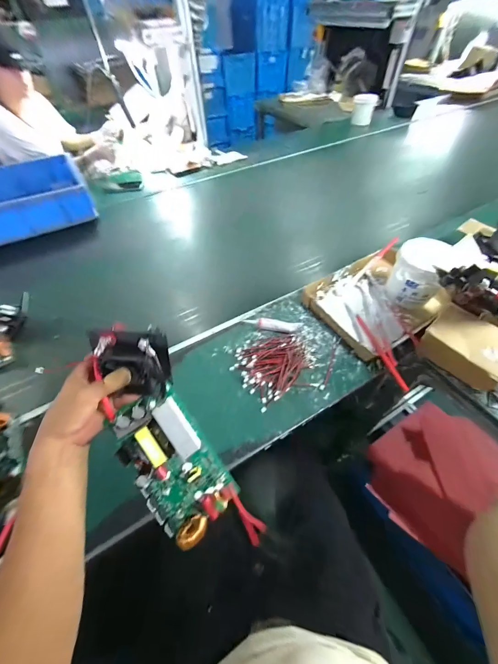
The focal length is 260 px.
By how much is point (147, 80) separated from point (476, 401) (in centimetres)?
198.1

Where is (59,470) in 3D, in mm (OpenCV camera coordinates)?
(-218, 159, 298)

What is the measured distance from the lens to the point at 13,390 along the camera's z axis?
1.863ft

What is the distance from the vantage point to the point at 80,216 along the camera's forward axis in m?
0.955

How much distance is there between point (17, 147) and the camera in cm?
113.5

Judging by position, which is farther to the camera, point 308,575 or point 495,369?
point 308,575

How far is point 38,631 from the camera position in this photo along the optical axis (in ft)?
0.832

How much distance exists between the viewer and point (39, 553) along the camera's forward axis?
271 mm

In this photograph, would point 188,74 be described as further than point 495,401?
Yes

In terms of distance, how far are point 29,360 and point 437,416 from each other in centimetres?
131.9

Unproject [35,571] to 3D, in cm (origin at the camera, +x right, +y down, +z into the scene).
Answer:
(-21.9, 24.5, 26.5)

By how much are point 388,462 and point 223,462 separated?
75.9cm

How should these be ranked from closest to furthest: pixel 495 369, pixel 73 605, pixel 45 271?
pixel 73 605 < pixel 495 369 < pixel 45 271

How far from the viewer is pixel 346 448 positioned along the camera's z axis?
1.089m

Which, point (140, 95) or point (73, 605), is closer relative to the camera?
point (73, 605)

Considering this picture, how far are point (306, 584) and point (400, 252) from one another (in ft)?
2.303

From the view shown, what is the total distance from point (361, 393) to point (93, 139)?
5.956 ft

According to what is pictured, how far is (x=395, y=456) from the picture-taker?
0.905m

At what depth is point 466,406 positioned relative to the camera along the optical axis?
52.4 centimetres

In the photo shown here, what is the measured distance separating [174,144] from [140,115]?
0.845ft

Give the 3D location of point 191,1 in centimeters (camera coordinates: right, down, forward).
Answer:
(-24.6, -141.7, 110.8)

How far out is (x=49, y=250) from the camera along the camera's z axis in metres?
1.060

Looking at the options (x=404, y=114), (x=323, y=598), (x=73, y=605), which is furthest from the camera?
(x=404, y=114)
